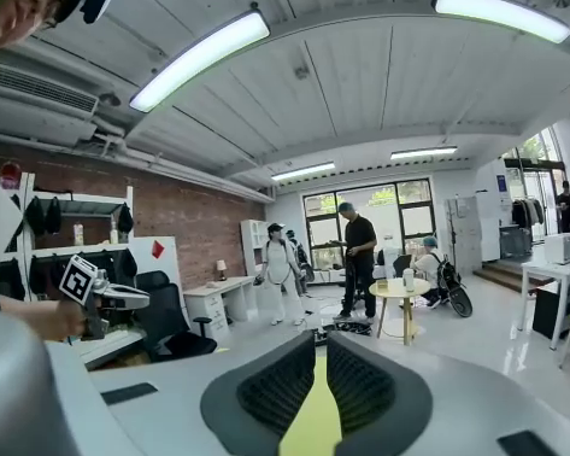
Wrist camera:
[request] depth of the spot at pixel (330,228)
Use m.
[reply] The spot at pixel (330,228) sits about 7.22 m away.
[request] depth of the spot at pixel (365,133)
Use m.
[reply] The spot at pixel (365,133) sits about 3.62 m away.
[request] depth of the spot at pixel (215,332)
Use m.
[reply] The spot at pixel (215,332) sits about 3.33 m away.
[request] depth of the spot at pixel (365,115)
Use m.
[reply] The spot at pixel (365,115) sits about 3.06 m away.
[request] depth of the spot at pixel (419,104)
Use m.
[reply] The spot at pixel (419,104) sits about 2.52 m away.
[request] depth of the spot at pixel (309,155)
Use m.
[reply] The spot at pixel (309,155) sits about 4.24 m away.
